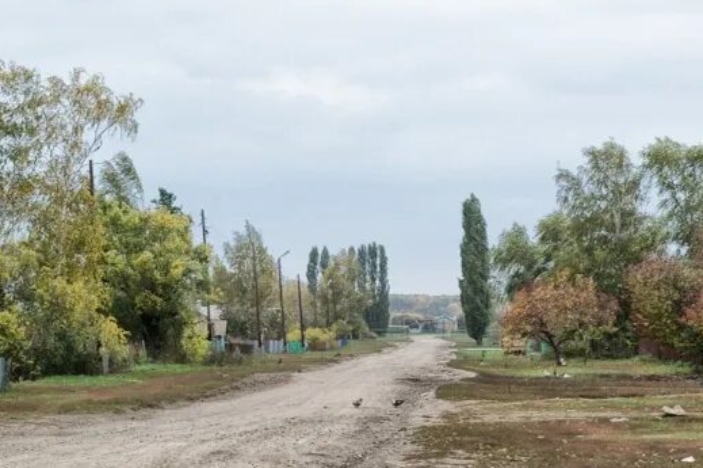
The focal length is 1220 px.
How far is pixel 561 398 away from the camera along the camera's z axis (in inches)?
1565

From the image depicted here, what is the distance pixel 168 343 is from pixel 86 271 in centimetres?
2548

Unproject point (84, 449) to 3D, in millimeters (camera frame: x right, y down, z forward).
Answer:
(-4703, 3802, 21087)

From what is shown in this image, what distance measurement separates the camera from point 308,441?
23362 mm

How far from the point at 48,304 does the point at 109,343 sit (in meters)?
5.75

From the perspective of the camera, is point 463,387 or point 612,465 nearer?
point 612,465

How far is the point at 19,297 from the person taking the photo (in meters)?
44.3

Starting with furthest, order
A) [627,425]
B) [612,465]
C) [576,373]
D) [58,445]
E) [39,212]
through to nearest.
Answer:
[576,373]
[39,212]
[627,425]
[58,445]
[612,465]

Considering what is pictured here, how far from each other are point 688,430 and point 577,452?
5.35m

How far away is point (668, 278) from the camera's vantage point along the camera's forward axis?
63640 mm

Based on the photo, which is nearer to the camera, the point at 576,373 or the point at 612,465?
the point at 612,465

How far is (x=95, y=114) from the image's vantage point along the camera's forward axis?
156 feet

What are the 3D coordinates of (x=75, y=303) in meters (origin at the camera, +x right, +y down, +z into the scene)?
(-10.58, 2.64, 45.97)

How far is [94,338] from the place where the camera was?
50.6 m

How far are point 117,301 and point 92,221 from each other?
22.3 meters

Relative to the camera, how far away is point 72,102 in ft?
155

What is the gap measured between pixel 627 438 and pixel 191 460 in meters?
8.76

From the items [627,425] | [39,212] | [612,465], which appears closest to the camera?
[612,465]

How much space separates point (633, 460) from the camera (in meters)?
19.3

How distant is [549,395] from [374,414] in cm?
1174

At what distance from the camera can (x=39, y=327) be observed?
155 ft

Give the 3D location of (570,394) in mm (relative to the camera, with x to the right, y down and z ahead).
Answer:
(7502, 5508, 42541)

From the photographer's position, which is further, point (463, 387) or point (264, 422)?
point (463, 387)
